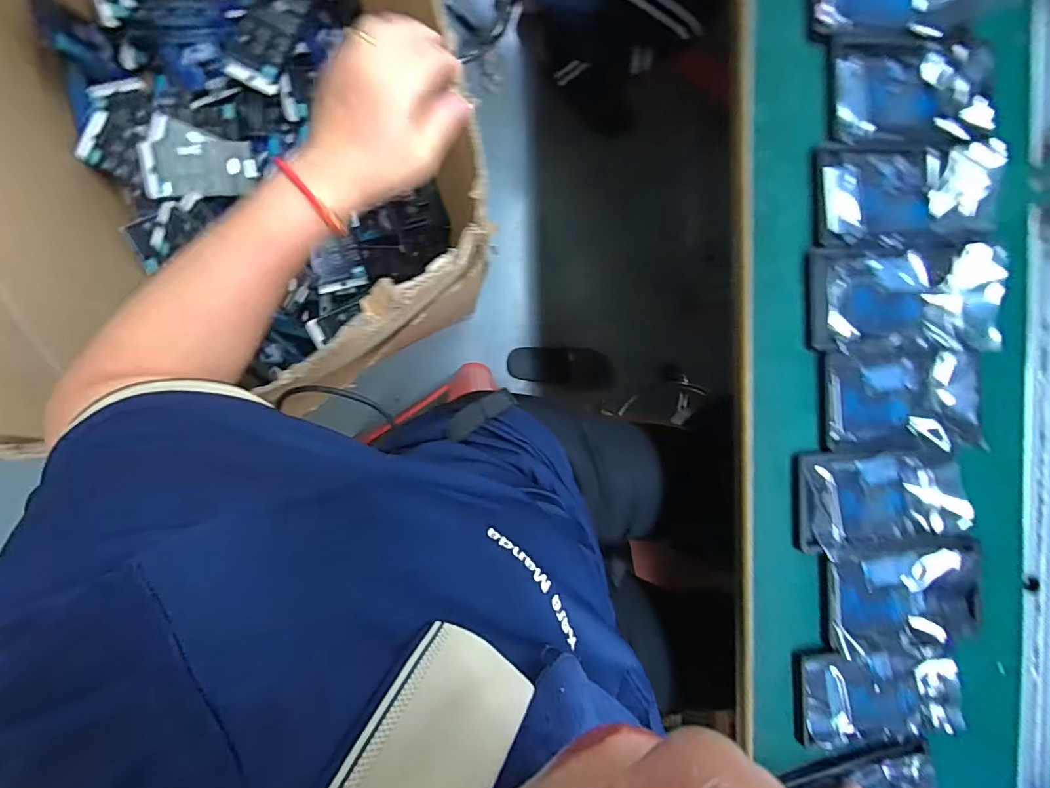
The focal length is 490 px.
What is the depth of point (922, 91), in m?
0.436
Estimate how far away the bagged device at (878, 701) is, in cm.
47.4
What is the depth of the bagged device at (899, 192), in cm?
44.8
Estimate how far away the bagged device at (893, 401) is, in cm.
46.1
